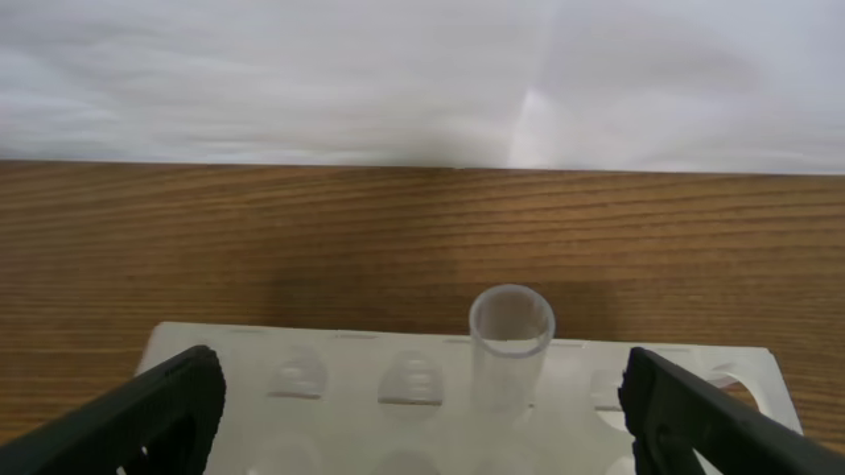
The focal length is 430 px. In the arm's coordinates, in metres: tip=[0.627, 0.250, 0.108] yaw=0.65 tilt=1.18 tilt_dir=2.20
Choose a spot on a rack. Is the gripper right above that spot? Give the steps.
Rack: at (239, 359)
Spot straight below the gripper: (426, 395)
Error right in the image: about -0.053 m
Error up in the image: about 0.008 m
Image right, in the arm's axes = (cos(yaw), sin(yaw)) = (cos(0.65), sin(0.65)) = (0.796, 0.605)
Image up, in the arm's axes = (-sin(yaw), cos(yaw)) = (-0.605, 0.796)
Move = error right * image right + error up * image up = -0.053 * (0.796, 0.605) + 0.008 * (-0.605, 0.796) = (-0.047, -0.026) m
Goal = tip + move = (0.627, 0.250) + (-0.047, -0.026) = (0.580, 0.224) m
Distance to move = sqrt((-0.047)^2 + (-0.026)^2) = 0.054 m
Lined up (within 0.02 m)? 0.054 >= 0.02, so no
